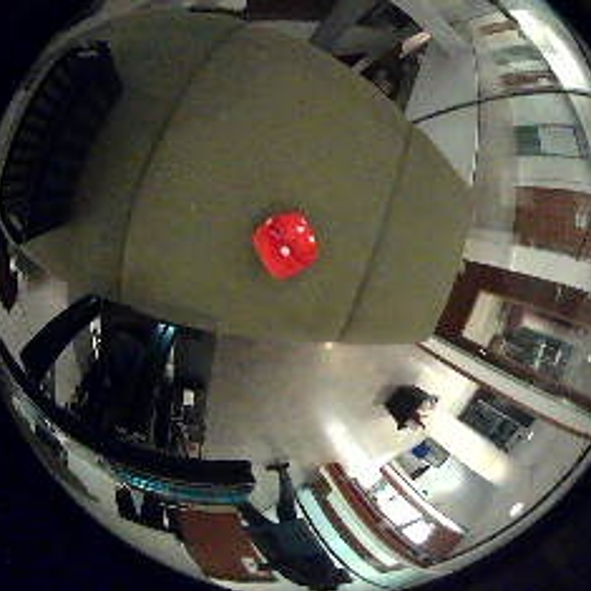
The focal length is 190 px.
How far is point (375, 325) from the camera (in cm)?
56.0
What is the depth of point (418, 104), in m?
2.640
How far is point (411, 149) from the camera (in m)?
0.489
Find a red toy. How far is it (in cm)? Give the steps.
Position in the image: (285, 242)
Opposite edges: (272, 216), (299, 270)
Apparent size = √((299 - 272)² + (270 - 216)²) = 60 px
True size ≈ 10.7 cm
Depth = focal length × true size / apparent size = 190 × 10.7 / 60 = 33.9 cm
